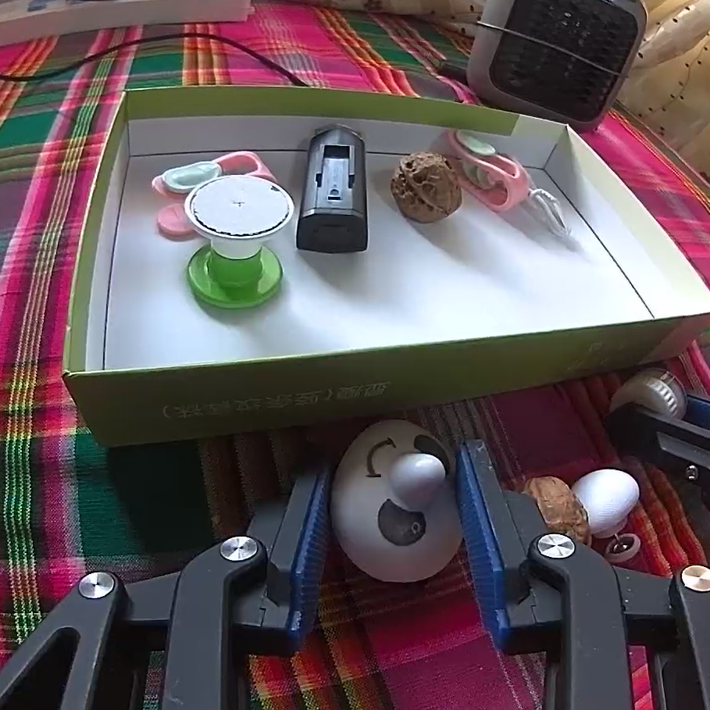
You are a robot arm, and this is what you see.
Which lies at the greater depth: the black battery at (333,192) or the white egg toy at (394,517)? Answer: black battery
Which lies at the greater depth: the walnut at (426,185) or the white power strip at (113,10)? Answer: white power strip
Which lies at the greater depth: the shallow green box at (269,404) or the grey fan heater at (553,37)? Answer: grey fan heater
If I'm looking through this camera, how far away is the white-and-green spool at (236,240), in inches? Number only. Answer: 5.1
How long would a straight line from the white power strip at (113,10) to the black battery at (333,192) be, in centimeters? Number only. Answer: 31.6
